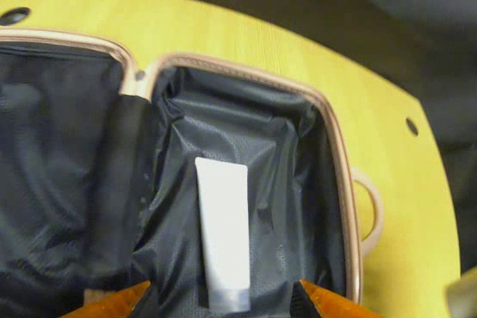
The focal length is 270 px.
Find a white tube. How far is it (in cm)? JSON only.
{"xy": [220, 177], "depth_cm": 27.1}
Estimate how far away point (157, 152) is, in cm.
25.6
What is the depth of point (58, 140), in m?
0.189
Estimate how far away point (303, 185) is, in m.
0.299
